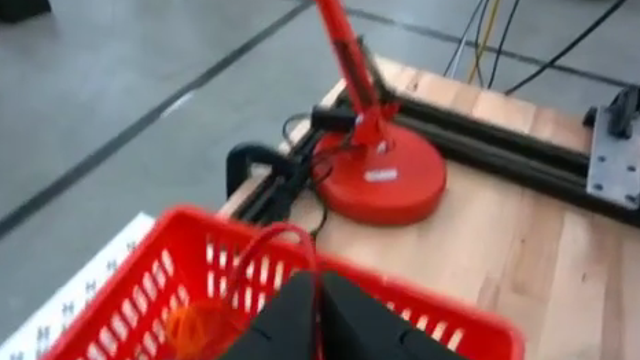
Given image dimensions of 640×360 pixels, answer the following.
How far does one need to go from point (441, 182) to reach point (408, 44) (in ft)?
7.920

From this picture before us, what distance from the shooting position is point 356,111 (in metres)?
0.469

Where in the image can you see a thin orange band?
(287,227)

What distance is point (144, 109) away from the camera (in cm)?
200.8

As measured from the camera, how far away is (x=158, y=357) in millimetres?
192

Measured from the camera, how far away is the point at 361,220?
0.460 m

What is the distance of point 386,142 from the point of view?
458mm

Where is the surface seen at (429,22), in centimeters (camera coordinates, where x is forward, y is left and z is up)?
(294.6, -67.6, 98.6)

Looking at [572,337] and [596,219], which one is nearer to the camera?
[572,337]

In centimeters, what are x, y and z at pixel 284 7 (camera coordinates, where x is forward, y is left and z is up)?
(291.7, 23.4, 110.3)

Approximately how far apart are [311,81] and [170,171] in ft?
2.972

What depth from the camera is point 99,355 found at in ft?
0.545

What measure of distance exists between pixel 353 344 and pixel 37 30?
304.4cm

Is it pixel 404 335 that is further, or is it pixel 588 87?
pixel 588 87

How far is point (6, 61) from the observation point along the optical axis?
7.281 feet

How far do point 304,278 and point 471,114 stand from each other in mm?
561

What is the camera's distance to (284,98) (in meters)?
2.164

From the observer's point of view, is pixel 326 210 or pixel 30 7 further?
pixel 30 7
